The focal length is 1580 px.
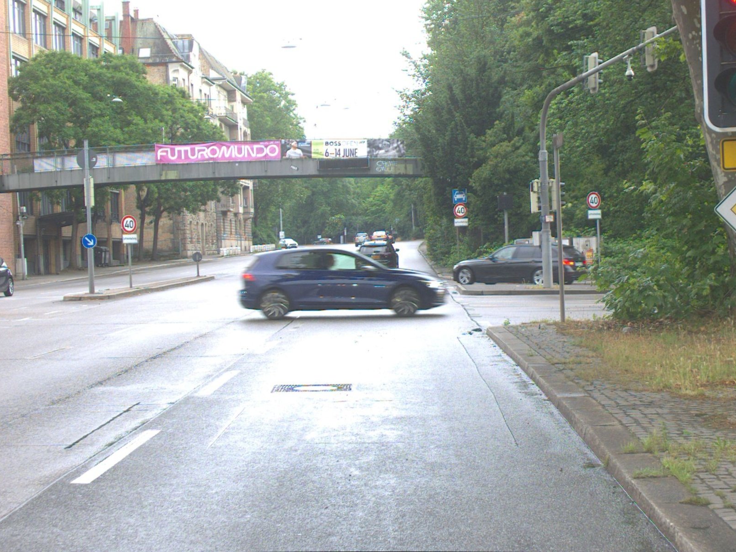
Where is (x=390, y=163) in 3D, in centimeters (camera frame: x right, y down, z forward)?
(108, -541, 7649)

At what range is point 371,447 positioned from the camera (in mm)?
11555

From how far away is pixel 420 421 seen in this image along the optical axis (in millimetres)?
13241

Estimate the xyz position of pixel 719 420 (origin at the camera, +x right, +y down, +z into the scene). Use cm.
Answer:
(271, 111, 1215)

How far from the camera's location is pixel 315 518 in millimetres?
8724

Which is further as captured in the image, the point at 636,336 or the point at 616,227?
the point at 616,227

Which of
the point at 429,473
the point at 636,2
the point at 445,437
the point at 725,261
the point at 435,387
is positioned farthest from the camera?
the point at 636,2

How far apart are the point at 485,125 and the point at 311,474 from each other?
56.0 m

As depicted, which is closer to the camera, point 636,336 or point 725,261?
point 636,336

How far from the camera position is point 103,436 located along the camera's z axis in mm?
12590

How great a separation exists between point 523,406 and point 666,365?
2449 millimetres

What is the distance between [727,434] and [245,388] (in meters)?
6.68

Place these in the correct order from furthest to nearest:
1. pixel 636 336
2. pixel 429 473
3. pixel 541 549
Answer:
1. pixel 636 336
2. pixel 429 473
3. pixel 541 549

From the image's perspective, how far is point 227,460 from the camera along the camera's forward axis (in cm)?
1108

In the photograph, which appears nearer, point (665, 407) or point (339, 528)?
point (339, 528)

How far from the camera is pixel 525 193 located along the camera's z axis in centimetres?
6146

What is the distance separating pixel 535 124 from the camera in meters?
66.8

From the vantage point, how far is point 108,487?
9802 mm

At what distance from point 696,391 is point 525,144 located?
4935 centimetres

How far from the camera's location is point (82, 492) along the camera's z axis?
379 inches

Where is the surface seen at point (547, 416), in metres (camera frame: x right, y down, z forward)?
(1.54, 1.20, 13.52)

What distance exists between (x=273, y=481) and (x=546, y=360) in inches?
332

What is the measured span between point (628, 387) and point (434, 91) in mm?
59317
